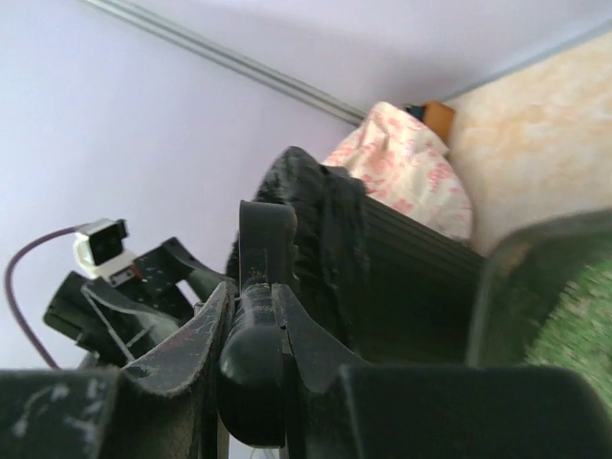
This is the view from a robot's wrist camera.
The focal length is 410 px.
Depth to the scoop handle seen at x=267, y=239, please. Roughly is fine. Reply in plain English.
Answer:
In this image, the depth of the scoop handle seen at x=267, y=239 is roughly 7 in.
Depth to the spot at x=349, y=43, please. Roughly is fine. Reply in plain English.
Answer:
In this image, the depth of the spot at x=349, y=43 is roughly 29 in.
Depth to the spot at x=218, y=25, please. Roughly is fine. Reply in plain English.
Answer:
In this image, the depth of the spot at x=218, y=25 is roughly 32 in.
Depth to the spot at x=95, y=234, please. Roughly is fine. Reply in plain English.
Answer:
In this image, the depth of the spot at x=95, y=234 is roughly 17 in.
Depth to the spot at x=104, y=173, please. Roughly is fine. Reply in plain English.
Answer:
In this image, the depth of the spot at x=104, y=173 is roughly 34 in.
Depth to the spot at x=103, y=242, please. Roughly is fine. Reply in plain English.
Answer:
In this image, the depth of the spot at x=103, y=242 is roughly 17 in.
